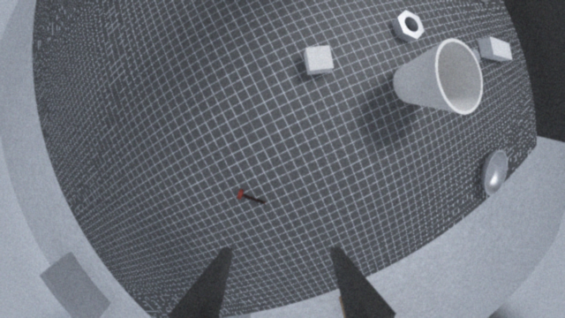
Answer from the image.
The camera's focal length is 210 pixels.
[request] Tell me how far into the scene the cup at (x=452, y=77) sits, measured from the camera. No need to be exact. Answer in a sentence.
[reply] Seen from the camera, the cup at (x=452, y=77) lies at a depth of 18 centimeters.
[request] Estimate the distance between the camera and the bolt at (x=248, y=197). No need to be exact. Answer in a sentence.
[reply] The camera depth at the bolt at (x=248, y=197) is 27 centimeters.
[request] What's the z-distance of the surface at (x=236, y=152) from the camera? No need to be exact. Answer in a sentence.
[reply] The camera sees the surface at (x=236, y=152) at a depth of 26 centimeters.
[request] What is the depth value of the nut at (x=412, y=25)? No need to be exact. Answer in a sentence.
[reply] From the lens, the nut at (x=412, y=25) is about 21 centimeters away.
